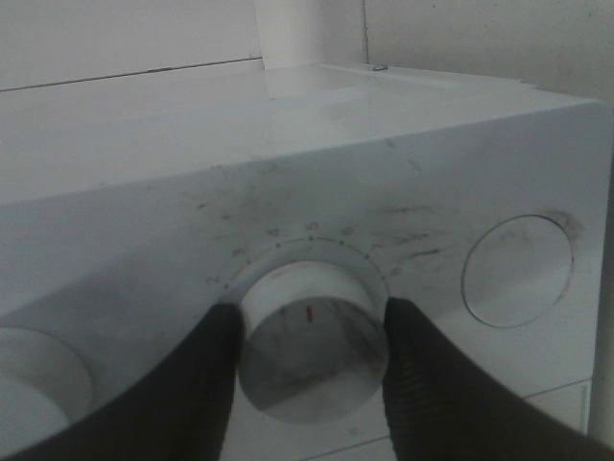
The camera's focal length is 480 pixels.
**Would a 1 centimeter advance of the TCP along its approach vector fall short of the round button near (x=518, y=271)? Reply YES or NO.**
YES

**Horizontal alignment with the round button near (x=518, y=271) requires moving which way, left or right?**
right

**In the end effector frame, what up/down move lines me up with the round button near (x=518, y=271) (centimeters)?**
0.7 up

